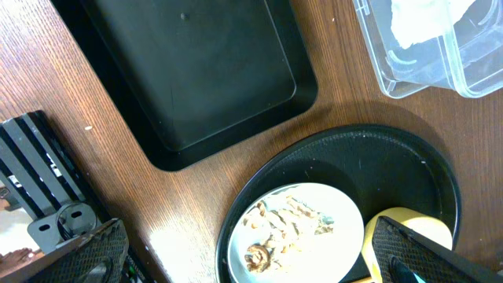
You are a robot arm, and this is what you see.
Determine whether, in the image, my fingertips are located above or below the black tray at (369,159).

below

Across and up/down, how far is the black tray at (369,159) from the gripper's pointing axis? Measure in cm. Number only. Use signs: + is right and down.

[15.8, 9.9]

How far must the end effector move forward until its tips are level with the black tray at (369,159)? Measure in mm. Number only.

225

